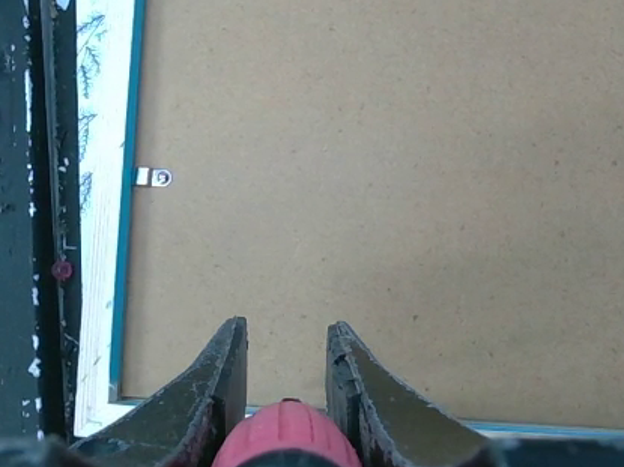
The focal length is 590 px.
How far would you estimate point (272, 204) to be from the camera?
24.6cm

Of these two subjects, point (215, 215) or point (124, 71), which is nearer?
point (215, 215)

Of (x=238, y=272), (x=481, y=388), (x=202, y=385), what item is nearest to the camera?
(x=202, y=385)

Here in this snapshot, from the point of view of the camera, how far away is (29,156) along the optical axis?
11.07 inches

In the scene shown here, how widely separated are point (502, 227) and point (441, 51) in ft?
0.25

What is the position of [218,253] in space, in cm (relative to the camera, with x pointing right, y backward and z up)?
(-3.9, -24.7, -0.8)

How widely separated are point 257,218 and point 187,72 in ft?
0.25

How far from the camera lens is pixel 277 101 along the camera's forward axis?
0.25m

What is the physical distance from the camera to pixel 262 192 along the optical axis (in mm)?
248

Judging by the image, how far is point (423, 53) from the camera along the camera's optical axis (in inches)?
9.59

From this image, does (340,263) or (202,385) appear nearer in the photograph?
(202,385)

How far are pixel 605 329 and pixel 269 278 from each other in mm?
128

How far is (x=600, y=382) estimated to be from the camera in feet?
0.69

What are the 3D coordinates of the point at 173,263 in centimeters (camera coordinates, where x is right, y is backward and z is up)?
(-5.9, -25.0, -1.3)

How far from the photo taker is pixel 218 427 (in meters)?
0.09

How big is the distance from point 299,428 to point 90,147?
228 mm

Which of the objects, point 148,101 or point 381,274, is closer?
point 381,274

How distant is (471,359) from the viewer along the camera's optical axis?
22.1 cm

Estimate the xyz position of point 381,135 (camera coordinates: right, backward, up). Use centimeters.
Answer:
(2.8, -24.1, 3.9)

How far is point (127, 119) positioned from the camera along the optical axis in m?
0.26

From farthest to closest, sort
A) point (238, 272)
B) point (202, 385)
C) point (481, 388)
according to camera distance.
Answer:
point (238, 272)
point (481, 388)
point (202, 385)

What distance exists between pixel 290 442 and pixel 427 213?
167 mm

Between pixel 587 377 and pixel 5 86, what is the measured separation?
0.955 feet
